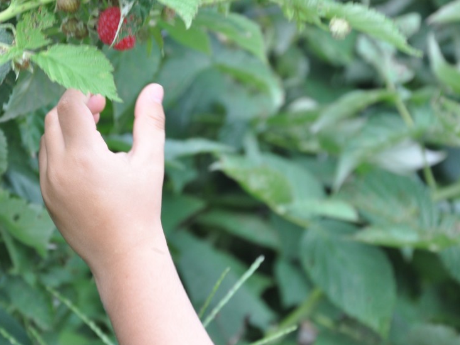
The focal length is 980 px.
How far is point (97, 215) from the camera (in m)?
0.50
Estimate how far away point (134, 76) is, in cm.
63.4
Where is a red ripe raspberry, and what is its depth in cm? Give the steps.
Pixel: (112, 28)
Edge pixels: (102, 10), (125, 50)
Size in the image = √((125 − 102)² + (50 − 10)²) = 46 px
Real size ≈ 2.3 cm
Distance from the camera = focal length × real size / size in the image = 980 × 2.3 / 46 = 49.0 cm
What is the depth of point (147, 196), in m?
0.51
